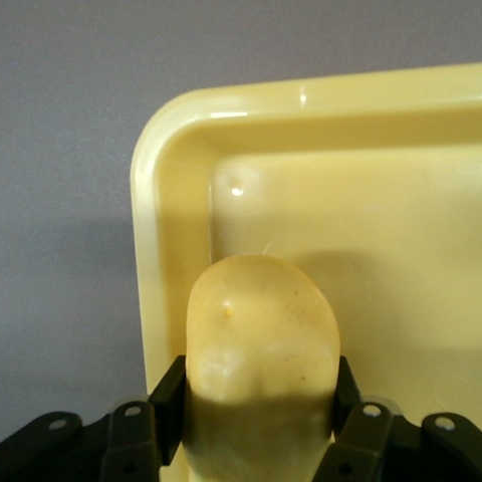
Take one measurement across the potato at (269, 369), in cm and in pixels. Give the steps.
Actual size ≈ 5.1 cm
Edge pixels: (185, 367), (338, 371)
Apparent size = √((338 − 185)² + (371 − 367)²) = 153 px
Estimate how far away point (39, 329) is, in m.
0.24
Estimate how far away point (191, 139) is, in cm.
17.8
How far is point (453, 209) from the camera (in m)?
0.17
